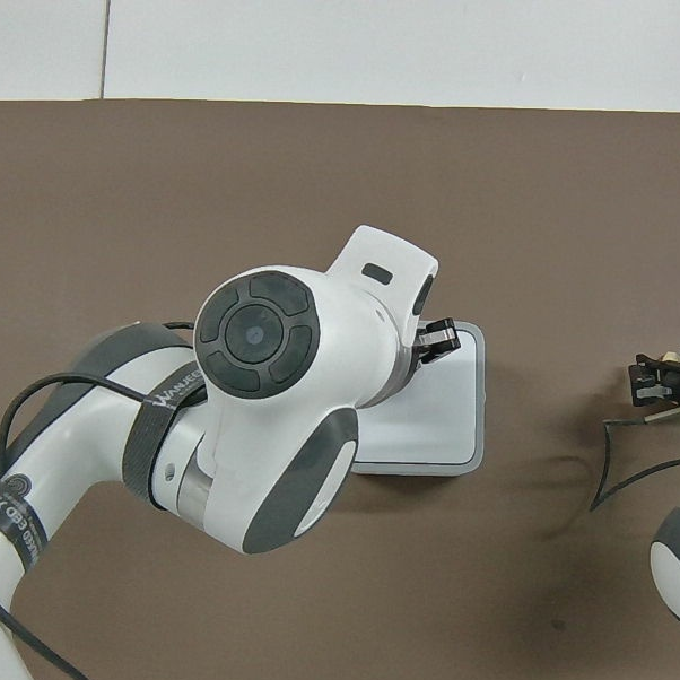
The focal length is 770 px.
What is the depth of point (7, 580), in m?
0.43
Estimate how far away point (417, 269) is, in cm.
55.0
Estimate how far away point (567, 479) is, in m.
0.87
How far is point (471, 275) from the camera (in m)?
0.90
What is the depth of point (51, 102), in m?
0.93
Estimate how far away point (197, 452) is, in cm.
45.4
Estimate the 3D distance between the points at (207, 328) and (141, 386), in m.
0.08
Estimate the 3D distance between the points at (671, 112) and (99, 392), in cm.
76.6
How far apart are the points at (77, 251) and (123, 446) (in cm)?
52.4
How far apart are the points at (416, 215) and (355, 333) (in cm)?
50.6
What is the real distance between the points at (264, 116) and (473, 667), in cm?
68.3
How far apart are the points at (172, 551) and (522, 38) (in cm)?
73.6
